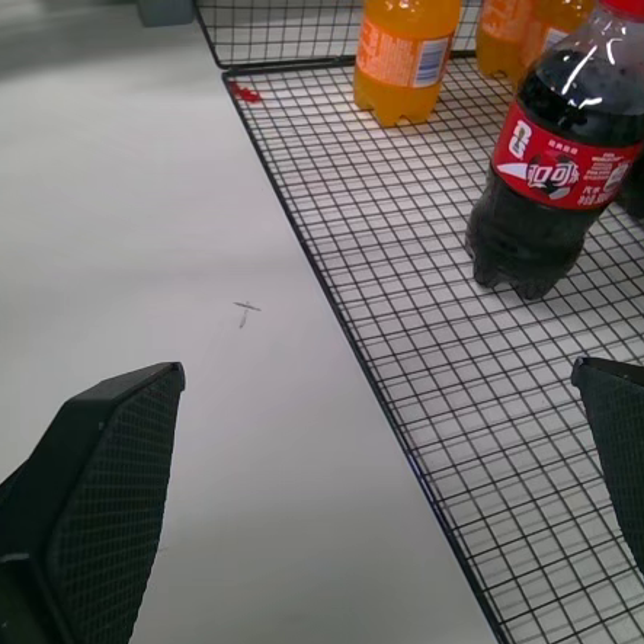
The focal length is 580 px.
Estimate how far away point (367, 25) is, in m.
0.36
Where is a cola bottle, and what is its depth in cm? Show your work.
Position in the image: (561, 144)
Endpoints: (506, 117), (631, 164)
Size in pixels = √((631 − 506)² + (164 − 117)²) = 134 px
Physical size ≈ 5.8 cm
Depth = focal length × physical size / size in pixels = 580 × 5.8 / 134 = 25.1 cm
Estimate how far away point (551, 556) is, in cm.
22.5
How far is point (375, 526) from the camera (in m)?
0.22
